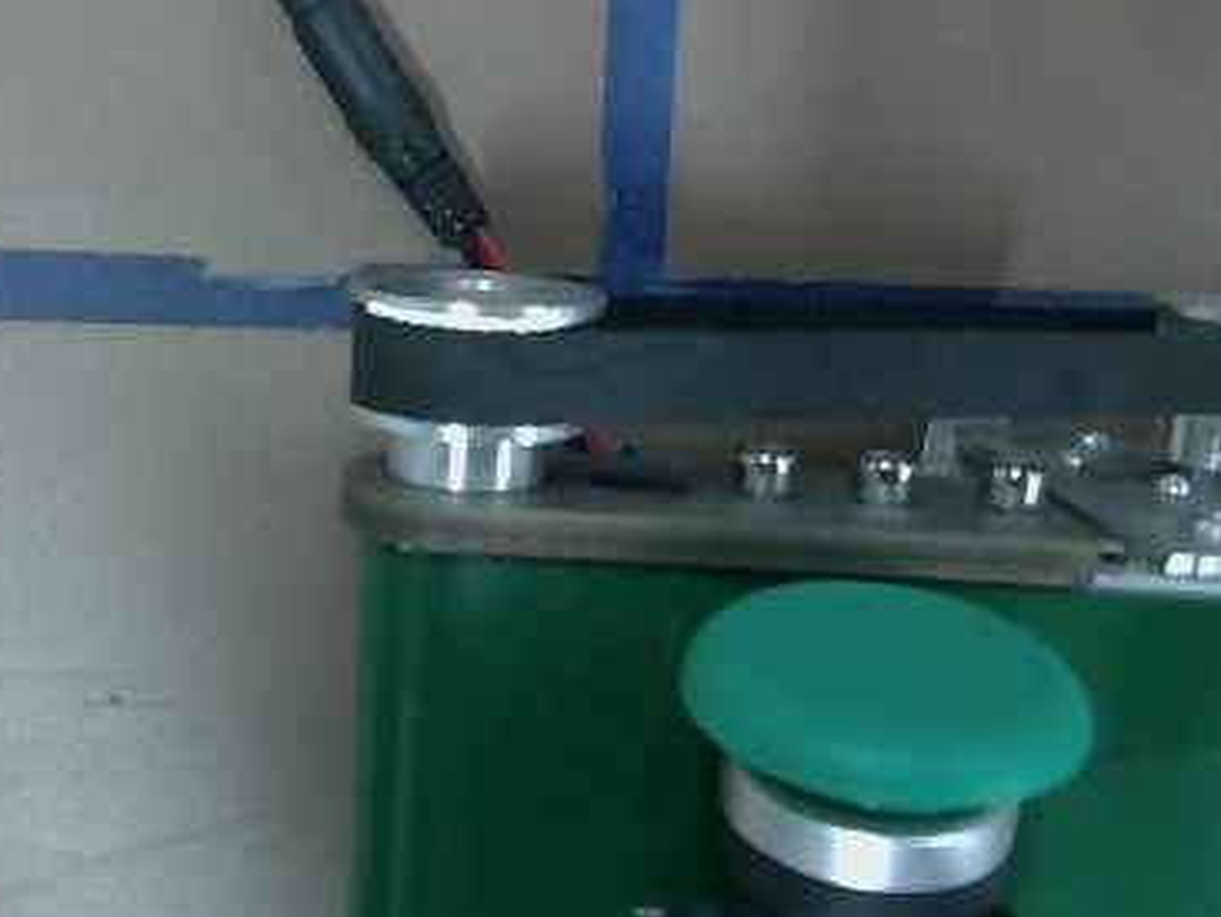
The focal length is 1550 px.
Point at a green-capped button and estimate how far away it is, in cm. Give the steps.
Pixel: (875, 695)
Edges: (688, 648), (1089, 749)
Apparent size = √((1089 - 688)² + (749 - 648)²) = 414 px
Real size ≈ 4.1 cm
Distance from the camera = focal length × real size / apparent size = 1550 × 4.1 / 414 = 15.4 cm
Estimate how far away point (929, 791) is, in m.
0.15
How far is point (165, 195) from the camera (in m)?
0.22
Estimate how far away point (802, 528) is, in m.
0.17
